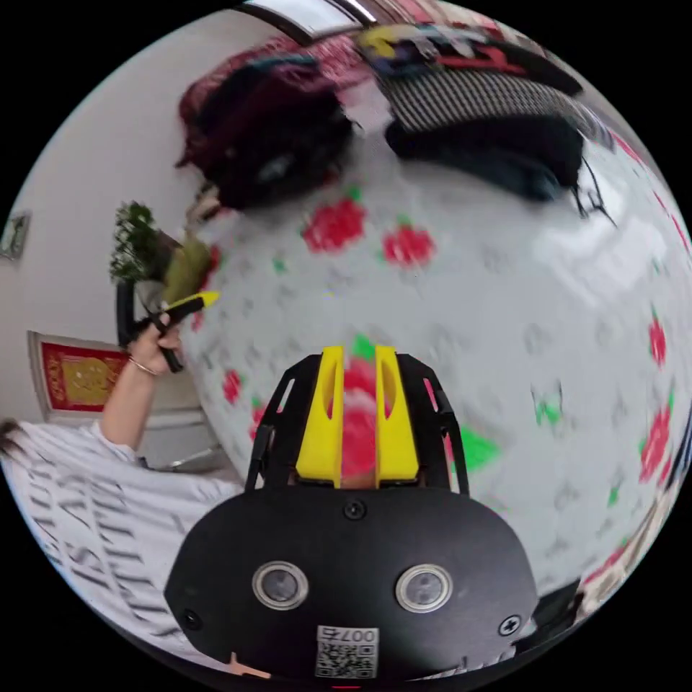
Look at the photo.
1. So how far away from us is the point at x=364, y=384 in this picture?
298 mm
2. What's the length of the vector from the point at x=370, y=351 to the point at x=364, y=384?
51 mm
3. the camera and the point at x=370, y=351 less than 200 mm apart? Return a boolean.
false
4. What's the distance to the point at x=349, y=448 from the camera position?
290 mm
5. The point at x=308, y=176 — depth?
396 mm
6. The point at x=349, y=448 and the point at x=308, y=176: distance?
612 mm
